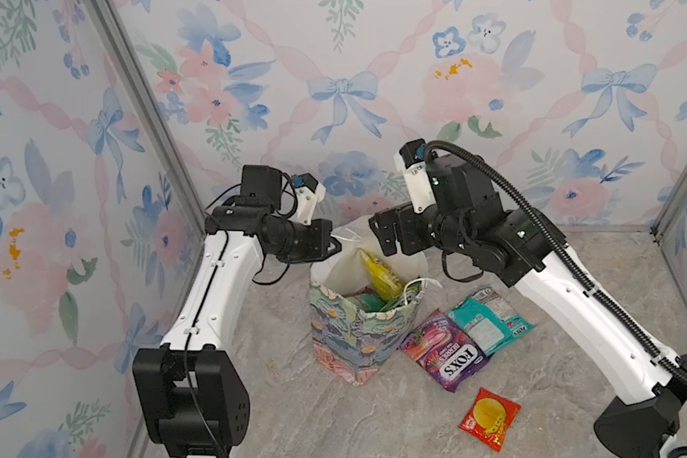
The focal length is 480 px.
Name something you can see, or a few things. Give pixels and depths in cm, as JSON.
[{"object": "teal mint candy bag", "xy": [490, 327], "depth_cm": 101.1}, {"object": "red candy bag", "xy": [490, 418], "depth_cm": 90.0}, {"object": "pink berry candy bag", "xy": [439, 346], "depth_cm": 98.3}]
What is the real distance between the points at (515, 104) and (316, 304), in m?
0.599
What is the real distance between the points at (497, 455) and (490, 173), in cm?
57.1
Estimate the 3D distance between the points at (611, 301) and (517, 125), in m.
0.649
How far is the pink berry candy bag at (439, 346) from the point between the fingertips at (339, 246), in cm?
29.6
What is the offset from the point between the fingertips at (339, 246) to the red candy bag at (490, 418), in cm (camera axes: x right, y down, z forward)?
28.1, 32.2, 2.3
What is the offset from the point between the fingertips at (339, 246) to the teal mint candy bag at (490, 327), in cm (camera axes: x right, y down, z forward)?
30.2, 16.3, 13.4
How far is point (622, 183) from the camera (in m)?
1.167
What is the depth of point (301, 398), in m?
0.939
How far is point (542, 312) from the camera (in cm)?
107.0
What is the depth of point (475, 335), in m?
1.003
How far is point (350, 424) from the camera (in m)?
0.910
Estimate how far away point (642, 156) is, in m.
1.111
